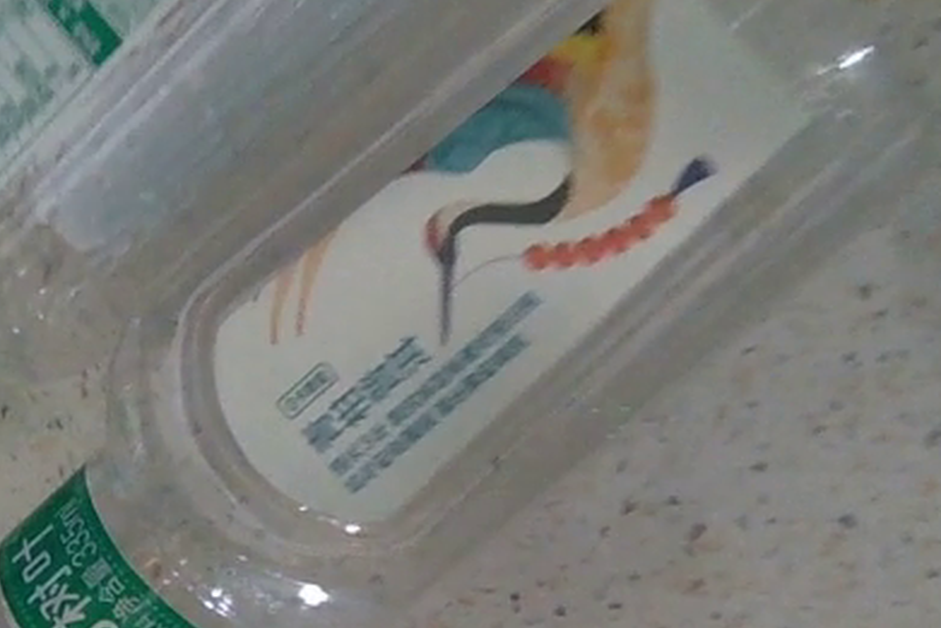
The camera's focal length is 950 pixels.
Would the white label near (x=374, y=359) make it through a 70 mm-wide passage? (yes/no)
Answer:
Yes.
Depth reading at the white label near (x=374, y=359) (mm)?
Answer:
114
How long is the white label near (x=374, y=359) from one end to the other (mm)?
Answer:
76
